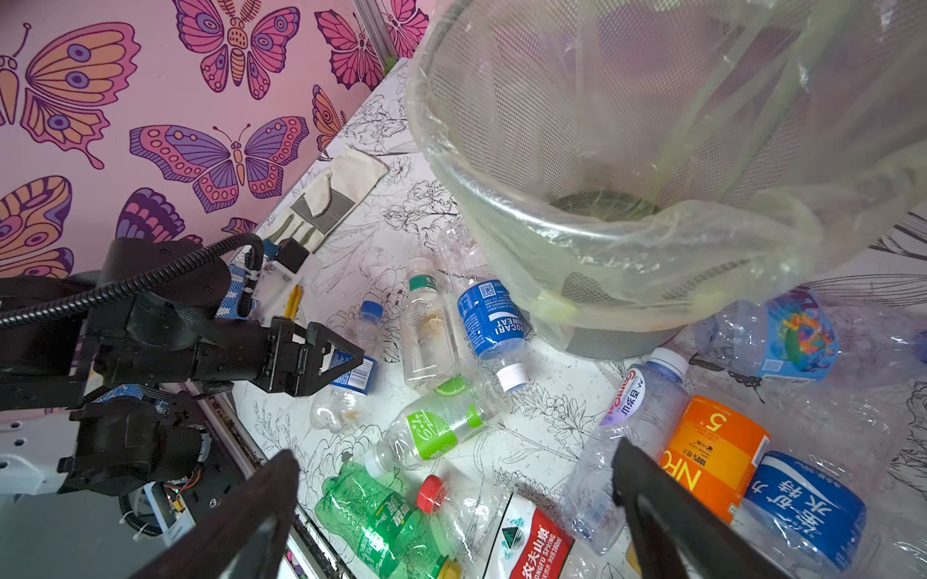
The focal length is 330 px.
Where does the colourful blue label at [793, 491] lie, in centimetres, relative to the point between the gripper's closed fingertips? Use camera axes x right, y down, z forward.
25.6, 9.6, 15.2
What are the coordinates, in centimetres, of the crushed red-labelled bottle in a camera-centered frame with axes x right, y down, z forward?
4.9, 22.6, 30.6
